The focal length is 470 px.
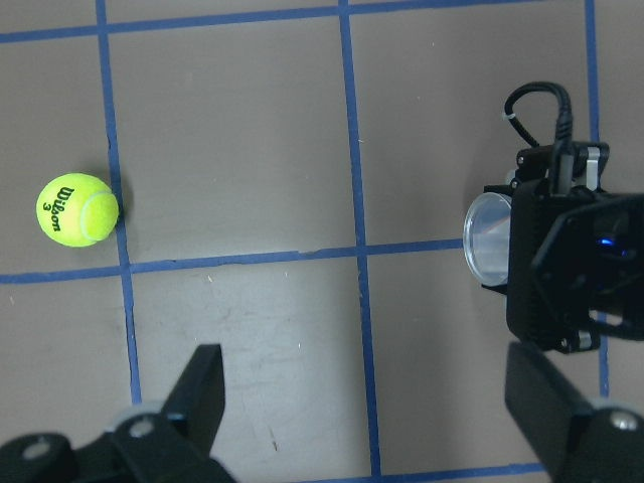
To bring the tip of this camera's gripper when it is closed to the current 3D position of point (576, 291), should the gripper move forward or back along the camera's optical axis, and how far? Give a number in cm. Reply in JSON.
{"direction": "forward", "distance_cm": 6.9}

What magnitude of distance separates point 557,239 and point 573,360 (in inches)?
12.14

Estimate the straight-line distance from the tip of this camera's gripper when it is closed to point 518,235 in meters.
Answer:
0.154

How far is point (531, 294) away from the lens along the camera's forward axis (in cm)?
23.4

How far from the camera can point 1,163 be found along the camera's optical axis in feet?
1.519

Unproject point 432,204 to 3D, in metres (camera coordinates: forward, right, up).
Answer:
(0.468, 0.101, 0.035)

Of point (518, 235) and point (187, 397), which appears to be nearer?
point (187, 397)

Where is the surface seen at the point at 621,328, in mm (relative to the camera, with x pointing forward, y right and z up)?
(236, 147, -45)

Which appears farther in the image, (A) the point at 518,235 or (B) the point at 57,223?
(B) the point at 57,223

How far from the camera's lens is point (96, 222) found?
41.6cm

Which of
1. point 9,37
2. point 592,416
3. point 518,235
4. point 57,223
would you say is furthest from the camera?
point 9,37

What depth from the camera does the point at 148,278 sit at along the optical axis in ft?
1.543

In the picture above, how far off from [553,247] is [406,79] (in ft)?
0.936

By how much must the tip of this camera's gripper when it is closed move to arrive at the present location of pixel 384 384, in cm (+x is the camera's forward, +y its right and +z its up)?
(31.8, 4.4, -10.8)

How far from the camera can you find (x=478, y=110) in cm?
46.4

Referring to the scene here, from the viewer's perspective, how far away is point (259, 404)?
478 mm

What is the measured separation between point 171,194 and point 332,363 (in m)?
0.233

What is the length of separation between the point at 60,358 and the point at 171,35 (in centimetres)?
34.1

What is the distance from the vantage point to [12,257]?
46.8 centimetres

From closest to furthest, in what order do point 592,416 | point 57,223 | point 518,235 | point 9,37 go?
point 592,416, point 518,235, point 57,223, point 9,37

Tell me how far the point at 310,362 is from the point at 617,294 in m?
0.309

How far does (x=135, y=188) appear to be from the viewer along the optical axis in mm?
466

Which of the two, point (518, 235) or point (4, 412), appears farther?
point (4, 412)

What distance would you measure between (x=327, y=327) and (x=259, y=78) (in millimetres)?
255

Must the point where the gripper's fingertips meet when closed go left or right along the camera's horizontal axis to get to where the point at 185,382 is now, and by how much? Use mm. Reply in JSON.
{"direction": "left", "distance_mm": 48}

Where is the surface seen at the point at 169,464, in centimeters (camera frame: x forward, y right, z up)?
(8.2, -2.8, -3.9)

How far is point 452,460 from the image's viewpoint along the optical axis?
482 mm
